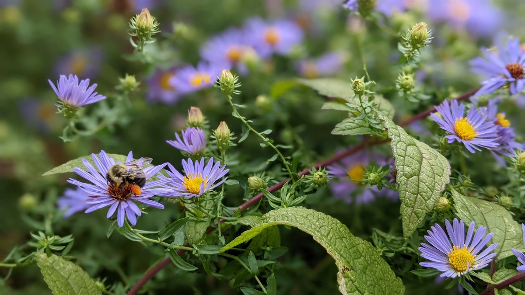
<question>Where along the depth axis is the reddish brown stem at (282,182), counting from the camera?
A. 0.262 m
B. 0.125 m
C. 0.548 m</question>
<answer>A.</answer>
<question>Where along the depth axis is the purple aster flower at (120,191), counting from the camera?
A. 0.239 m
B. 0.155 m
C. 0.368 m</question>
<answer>A.</answer>
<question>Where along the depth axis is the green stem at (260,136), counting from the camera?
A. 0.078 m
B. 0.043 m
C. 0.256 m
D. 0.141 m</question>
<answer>C.</answer>
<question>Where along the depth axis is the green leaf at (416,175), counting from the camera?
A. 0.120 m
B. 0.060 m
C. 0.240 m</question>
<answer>C.</answer>
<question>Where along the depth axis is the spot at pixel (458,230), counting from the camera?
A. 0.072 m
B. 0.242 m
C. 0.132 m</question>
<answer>B.</answer>
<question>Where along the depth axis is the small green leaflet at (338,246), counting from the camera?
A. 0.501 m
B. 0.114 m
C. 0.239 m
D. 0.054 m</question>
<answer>C.</answer>
